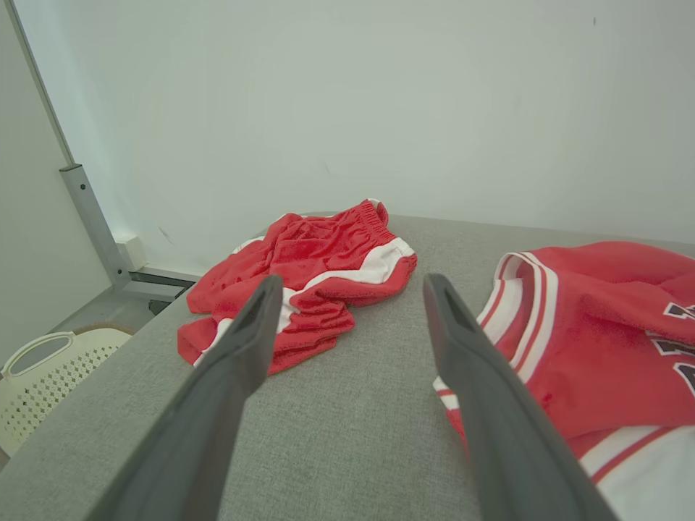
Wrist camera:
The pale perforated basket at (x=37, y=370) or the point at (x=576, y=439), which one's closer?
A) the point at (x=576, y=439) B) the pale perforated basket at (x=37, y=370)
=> A
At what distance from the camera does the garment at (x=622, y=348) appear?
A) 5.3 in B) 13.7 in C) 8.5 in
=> C
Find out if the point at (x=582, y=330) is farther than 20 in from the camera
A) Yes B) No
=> B
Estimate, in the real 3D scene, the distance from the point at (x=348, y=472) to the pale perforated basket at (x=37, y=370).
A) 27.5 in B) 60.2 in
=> A
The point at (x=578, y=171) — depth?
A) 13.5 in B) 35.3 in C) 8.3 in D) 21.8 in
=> D
